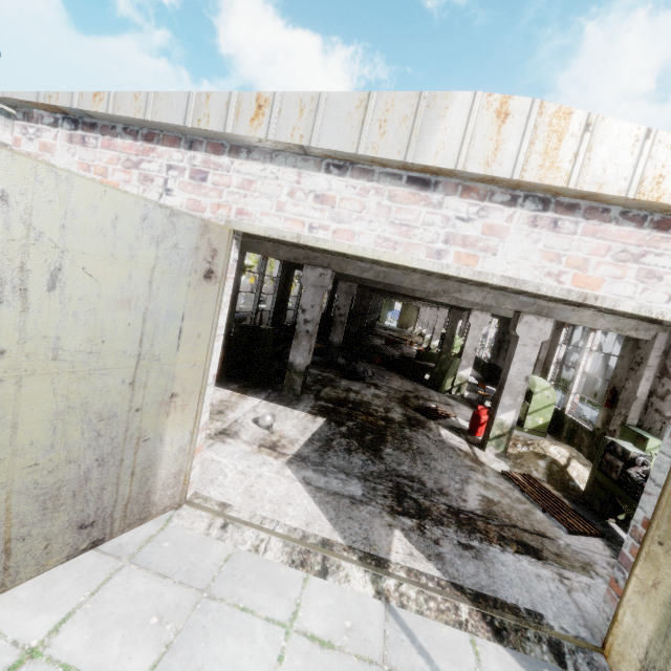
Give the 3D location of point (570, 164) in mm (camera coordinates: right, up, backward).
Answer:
(2323, 1691, -3311)

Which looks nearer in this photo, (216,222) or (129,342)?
(129,342)

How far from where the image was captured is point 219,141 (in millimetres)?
4195

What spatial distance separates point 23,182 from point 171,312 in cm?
164

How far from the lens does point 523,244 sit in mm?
3676

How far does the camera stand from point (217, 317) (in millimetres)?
4441

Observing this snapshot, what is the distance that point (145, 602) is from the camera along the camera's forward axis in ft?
11.2

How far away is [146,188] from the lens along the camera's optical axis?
443cm

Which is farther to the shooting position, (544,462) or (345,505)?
(544,462)

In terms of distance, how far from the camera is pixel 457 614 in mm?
4047

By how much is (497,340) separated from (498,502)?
15.4 metres

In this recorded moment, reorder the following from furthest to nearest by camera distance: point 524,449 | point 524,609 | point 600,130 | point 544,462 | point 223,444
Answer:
point 524,449 > point 544,462 > point 223,444 > point 524,609 > point 600,130

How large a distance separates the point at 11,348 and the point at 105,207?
140 cm

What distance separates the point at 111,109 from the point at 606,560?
1002 centimetres

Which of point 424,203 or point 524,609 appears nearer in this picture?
point 424,203

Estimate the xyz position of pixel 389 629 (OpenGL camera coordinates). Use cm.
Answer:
(60, -327, -373)

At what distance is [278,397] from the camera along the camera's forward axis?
9.80 meters

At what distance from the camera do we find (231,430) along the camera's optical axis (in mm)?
7215

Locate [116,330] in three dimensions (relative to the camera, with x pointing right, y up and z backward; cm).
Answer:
(-219, 5, -336)

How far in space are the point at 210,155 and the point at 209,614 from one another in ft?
17.1

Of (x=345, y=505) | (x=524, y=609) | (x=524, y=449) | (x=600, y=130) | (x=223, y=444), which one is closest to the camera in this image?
(x=600, y=130)

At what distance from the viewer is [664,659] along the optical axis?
3145 mm

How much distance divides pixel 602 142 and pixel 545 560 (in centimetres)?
588
